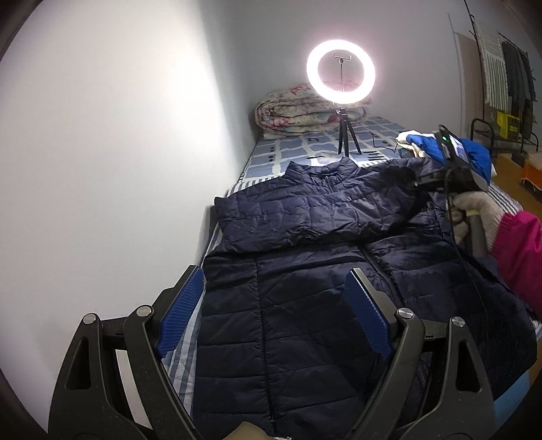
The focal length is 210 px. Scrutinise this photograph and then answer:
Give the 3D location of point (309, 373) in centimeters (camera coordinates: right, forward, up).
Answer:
(4.7, 20.4, -20.1)

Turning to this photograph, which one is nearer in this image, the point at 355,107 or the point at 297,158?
the point at 297,158

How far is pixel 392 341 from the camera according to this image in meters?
0.060

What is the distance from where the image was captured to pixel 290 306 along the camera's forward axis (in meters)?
0.290

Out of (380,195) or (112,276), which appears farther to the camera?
(380,195)

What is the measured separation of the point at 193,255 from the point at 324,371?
35.7cm

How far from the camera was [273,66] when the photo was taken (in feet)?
3.843

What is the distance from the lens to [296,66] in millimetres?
1181

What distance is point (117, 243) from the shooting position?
0.233m

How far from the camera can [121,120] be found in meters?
0.240

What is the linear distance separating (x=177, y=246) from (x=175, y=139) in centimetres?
23.6

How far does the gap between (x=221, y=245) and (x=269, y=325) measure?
0.655 feet

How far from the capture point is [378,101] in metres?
1.403

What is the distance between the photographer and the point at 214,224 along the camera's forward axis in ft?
1.882

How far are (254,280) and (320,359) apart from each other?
169 millimetres

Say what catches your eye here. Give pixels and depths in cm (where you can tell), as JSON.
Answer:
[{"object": "rolled floral quilt", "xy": [297, 111], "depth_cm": 110.8}, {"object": "pink sleeve", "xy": [519, 247]}, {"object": "small black tripod", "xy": [340, 75], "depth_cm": 59.7}, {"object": "white wall", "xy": [101, 152], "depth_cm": 20.6}, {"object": "blue-and-white checked sheet", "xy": [288, 154], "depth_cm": 93.7}, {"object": "navy quilted puffer jacket", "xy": [305, 304], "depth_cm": 28.5}]

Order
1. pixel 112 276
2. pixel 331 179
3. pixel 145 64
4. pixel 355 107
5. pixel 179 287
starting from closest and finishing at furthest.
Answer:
pixel 179 287
pixel 112 276
pixel 145 64
pixel 331 179
pixel 355 107

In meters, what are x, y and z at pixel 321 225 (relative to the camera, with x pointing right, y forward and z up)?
(0.107, 0.441, -0.023)
